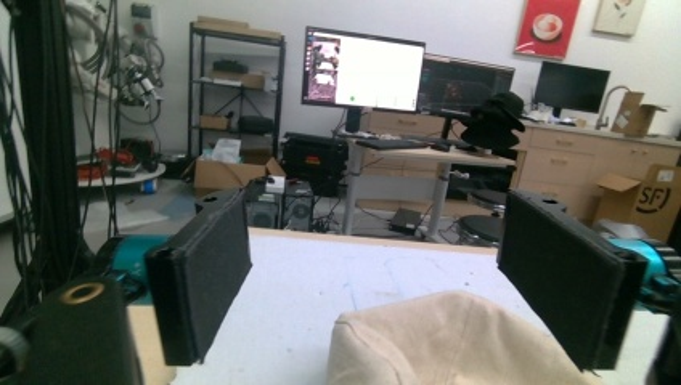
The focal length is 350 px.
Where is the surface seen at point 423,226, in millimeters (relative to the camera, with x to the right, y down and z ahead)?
(576, 241, 2441)

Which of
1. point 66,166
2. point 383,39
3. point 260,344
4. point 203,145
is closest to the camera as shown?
point 260,344

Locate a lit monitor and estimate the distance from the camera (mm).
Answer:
(363, 68), 1818 mm

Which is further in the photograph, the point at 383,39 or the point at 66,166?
the point at 383,39

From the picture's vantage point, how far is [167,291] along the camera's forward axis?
0.213 ft

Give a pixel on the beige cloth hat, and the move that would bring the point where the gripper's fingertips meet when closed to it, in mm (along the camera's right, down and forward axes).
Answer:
(448, 340), offset (69, 101, 140)

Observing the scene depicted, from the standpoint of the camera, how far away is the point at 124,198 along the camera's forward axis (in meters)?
2.46

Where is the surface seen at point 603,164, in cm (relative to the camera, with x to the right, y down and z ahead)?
(223.5, -24.0, 294.6)

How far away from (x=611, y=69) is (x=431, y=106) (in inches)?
106.14

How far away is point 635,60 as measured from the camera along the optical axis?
3.42m

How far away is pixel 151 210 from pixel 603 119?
3976 millimetres

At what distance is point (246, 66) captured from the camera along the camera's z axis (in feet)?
10.29

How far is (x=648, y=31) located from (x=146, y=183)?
4.75m

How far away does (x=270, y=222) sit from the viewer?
5.314 feet

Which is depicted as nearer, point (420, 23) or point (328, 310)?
point (328, 310)

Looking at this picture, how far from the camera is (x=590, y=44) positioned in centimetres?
337.6

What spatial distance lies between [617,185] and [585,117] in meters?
0.85

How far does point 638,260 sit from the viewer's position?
0.204 ft

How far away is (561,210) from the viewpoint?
0.09 metres
